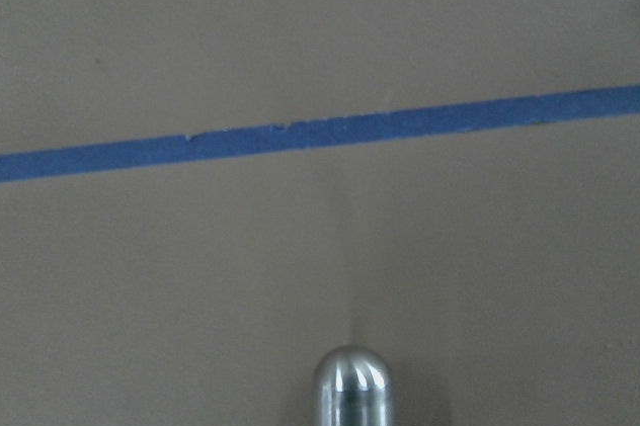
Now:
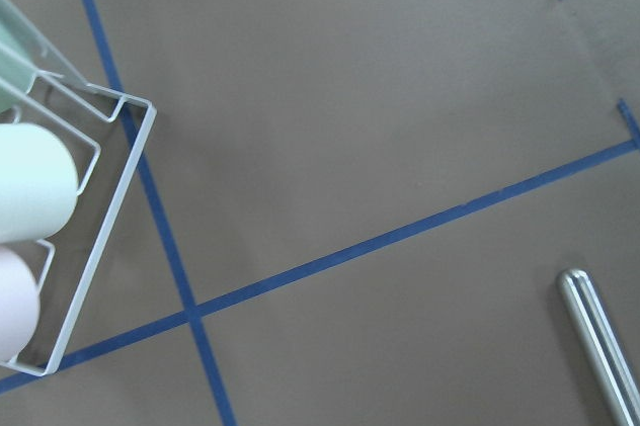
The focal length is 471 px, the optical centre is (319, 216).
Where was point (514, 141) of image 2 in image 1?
[364, 13]
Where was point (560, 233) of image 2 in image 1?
[389, 260]
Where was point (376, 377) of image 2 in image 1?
out of view
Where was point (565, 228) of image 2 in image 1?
[405, 252]
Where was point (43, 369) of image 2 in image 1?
out of view
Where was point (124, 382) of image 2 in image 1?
out of view
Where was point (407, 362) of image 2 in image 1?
out of view
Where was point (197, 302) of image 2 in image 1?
out of view
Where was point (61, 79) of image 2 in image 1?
out of view
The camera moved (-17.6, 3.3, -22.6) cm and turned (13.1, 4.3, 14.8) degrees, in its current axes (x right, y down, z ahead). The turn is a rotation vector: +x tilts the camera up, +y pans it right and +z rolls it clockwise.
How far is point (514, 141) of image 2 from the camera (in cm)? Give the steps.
Same point in image 1: (364, 13)
Lens distortion: small
Corrected for the turn = (364, 13) rotated by (-13.1, -4.3, -14.8) degrees = (291, 130)
Shift in x = 291 - 514 = -223 px
Pixels from centre = 291 - 319 = -28 px
Depth = (focal length × move right - pixels from centre × move ahead) / shift = (471 × (-17.6) - (-28) × (-22.6)) / (-223) = (-8289.6 - 632.8) / (-223) = -8922.4 / (-223) = 40.0 cm
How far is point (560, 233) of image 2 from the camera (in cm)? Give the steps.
Same point in image 1: (389, 260)
Lens distortion: small
Corrected for the turn = (389, 260) rotated by (-13.1, -4.3, -14.8) degrees = (379, 355)
Shift in x = 379 - 560 = -181 px
Pixels from centre = 379 - 319 = 60 px
Depth = (focal length × move right - pixels from centre × move ahead) / shift = (471 × (-17.6) - 60 × (-22.6)) / (-181) = (-8289.6 - (-1356)) / (-181) = -6933.6 / (-181) = 38.3 cm
